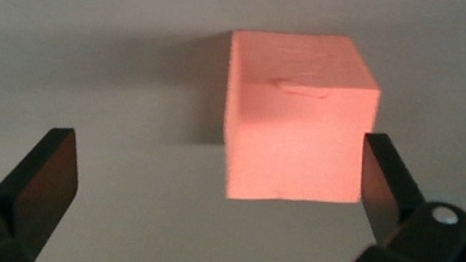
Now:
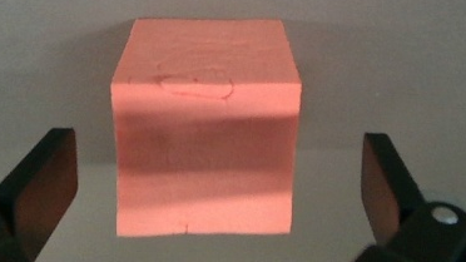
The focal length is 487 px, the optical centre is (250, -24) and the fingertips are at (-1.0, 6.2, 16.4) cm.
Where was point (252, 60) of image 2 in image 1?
[337, 70]
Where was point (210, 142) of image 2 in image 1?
[307, 131]
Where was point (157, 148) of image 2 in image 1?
[267, 133]
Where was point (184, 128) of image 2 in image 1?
[290, 119]
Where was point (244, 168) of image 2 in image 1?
[329, 152]
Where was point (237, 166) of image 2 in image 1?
[324, 150]
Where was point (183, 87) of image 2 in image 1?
[292, 88]
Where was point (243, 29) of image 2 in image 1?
[322, 43]
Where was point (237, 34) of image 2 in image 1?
[318, 47]
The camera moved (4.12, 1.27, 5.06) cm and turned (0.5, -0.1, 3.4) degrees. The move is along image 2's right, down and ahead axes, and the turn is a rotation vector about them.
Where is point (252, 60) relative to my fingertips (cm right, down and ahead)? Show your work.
In image 1: (337, 70)
Lens distortion: small
Corrected for the turn = (337, 70) rotated by (-0.5, 0.1, -3.4) degrees = (344, 69)
Shift in x = 344 - 252 = 92 px
Pixels from centre = 344 - 250 = 94 px
Depth = (focal length * move right - pixels from centre * move ahead) / shift = (487 * 4.12 - 94 * 5.06) / 92 = (2006.44 - 475.64) / 92 = 1530.8 / 92 = 16.6 cm
Right of the camera = (x - centre x) * depth / focal length = (252 - 250) * 16.6 / 487 = 0.1 cm
Down from the camera = (y - centre y) * depth / focal length = (60 - (-24)) * 16.6 / 487 = 2.9 cm
From the fingertips = (right, down, depth) - fingertips = (0.1, 2.9, 16.6) - (-1.0, 6.2, 16.4) = (1.1, -3.3, 0.2) cm
Is that point where the fingertips would close? no
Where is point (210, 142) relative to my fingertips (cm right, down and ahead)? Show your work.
In image 1: (307, 131)
Lens distortion: small
Corrected for the turn = (307, 131) rotated by (-0.5, 0.1, -3.4) degrees = (317, 132)
Shift in x = 317 - 210 = 107 px
Pixels from centre = 317 - 250 = 67 px
Depth = (focal length * move right - pixels from centre * move ahead) / shift = (487 * 4.12 - 67 * 5.06) / 107 = (2006.44 - 339.02) / 107 = 1667.42 / 107 = 15.6 cm
Right of the camera = (x - centre x) * depth / focal length = (210 - 250) * 15.6 / 487 = -1.3 cm
Down from the camera = (y - centre y) * depth / focal length = (142 - (-24)) * 15.6 / 487 = 5.3 cm
From the fingertips = (right, down, depth) - fingertips = (-1.3, 5.3, 15.6) - (-1.0, 6.2, 16.4) = (-0.3, -0.9, -0.8) cm
Is that point where the fingertips would close? yes
